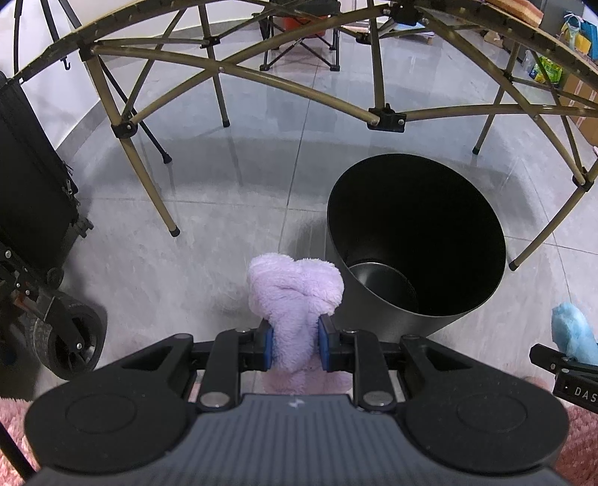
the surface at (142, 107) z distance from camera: 38 inches
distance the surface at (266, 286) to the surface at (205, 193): 24 inches
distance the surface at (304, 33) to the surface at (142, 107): 43 inches
